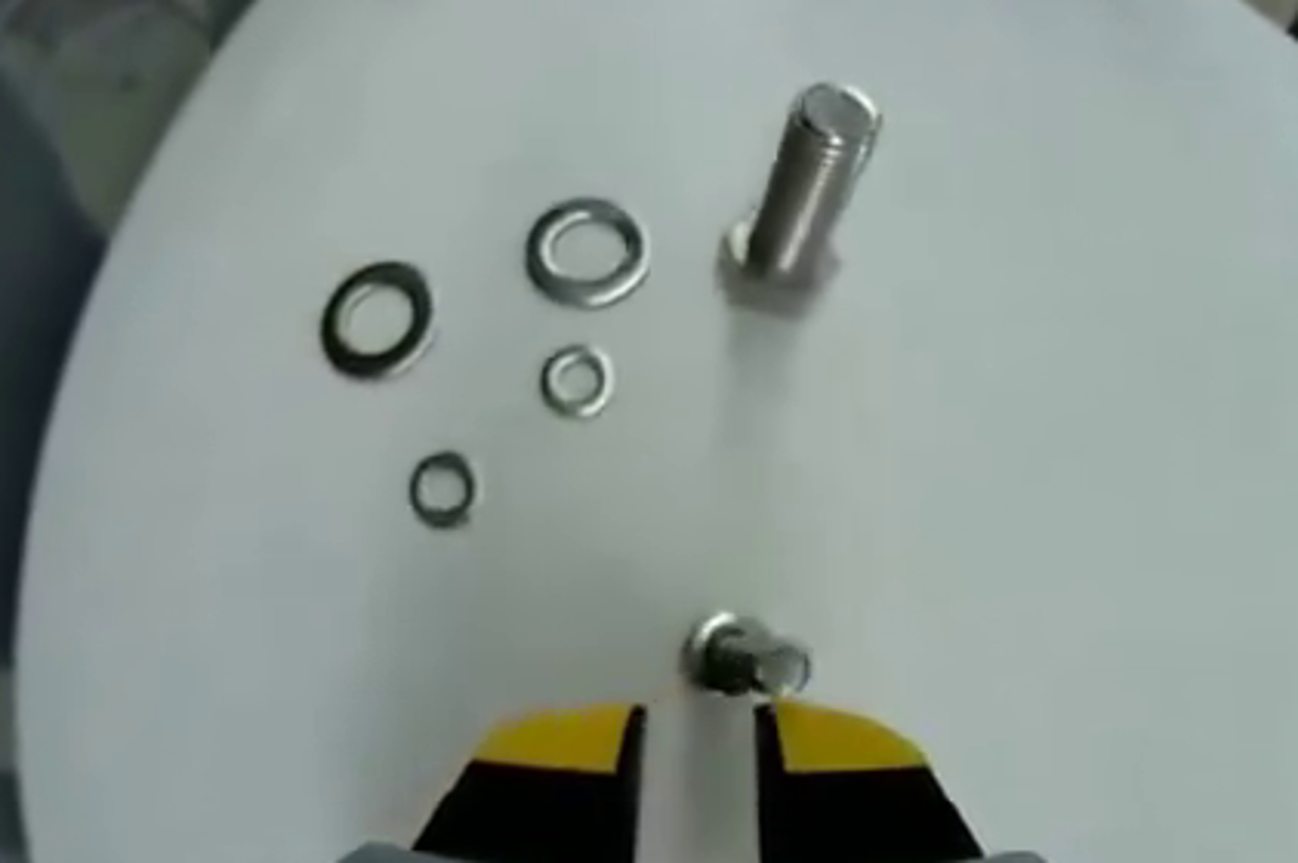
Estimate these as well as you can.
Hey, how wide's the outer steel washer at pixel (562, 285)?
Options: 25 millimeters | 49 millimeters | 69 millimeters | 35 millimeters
35 millimeters
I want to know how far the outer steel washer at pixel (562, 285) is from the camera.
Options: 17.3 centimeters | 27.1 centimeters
17.3 centimeters
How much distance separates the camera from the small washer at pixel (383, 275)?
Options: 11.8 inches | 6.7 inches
6.7 inches
